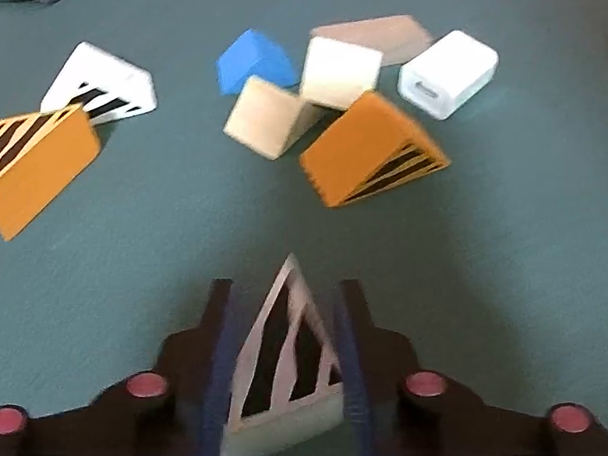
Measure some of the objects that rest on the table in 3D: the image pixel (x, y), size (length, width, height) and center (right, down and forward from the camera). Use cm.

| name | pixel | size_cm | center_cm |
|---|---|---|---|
| orange striped triangular block | [374, 147] | [5.3, 2.9, 2.8] | [2.9, -3.1, 18.5] |

